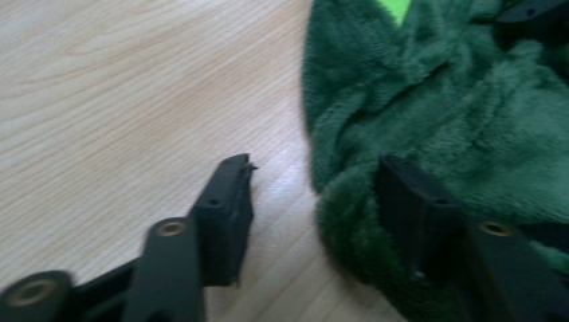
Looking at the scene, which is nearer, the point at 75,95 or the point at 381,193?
the point at 381,193

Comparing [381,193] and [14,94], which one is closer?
[381,193]

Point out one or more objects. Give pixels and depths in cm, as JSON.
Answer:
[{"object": "green fleece garment", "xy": [436, 114], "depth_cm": 10.3}]

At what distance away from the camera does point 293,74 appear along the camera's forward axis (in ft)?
0.425

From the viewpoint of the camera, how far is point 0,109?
0.379 ft

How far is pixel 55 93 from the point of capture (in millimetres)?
119

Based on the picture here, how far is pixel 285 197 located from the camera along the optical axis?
11.2cm

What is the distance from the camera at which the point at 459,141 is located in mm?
96

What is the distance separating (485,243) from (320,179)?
0.053 meters

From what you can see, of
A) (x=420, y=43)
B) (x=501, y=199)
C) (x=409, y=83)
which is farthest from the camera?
(x=420, y=43)

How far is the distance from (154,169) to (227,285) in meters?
0.060

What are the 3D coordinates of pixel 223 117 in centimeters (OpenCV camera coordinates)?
(-2.5, -1.8, 12.1)

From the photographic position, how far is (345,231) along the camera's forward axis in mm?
89

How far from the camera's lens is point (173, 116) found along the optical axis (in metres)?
0.120

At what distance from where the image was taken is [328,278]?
0.103 meters

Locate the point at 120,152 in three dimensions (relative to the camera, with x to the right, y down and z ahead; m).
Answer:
(-0.064, -0.004, 0.113)

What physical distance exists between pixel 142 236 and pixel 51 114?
0.210 ft

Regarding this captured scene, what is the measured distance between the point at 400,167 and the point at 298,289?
54 mm
